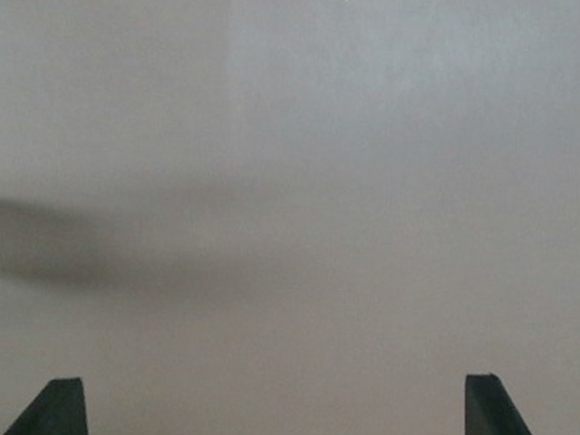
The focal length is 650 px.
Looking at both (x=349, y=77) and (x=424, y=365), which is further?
(x=424, y=365)

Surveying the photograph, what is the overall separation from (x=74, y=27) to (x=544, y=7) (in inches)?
17.57

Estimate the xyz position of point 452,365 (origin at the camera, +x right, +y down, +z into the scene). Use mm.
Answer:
(162, 147, 652)

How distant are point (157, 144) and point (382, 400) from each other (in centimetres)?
33.6

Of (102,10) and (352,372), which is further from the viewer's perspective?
(352,372)

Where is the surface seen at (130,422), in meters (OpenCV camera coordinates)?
(-0.157, 0.202, 0.668)

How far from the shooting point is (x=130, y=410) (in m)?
0.666

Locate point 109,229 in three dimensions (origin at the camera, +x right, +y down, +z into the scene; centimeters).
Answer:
(-17.4, 1.0, 63.4)

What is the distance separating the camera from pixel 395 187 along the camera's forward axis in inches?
24.45

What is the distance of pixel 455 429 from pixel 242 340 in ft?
0.763

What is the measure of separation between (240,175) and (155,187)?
82 millimetres

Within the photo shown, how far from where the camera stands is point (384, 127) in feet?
2.005

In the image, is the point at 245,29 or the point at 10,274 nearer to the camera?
the point at 245,29

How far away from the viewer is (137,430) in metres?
0.670

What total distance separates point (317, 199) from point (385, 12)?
0.622 feet

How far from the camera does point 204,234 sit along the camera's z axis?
24.91 inches

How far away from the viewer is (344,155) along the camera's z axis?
0.617m

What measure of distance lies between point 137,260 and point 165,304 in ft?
0.166

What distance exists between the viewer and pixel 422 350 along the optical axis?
0.650 meters

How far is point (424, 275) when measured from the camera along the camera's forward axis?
63.6 centimetres

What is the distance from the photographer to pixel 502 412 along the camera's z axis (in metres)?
0.130
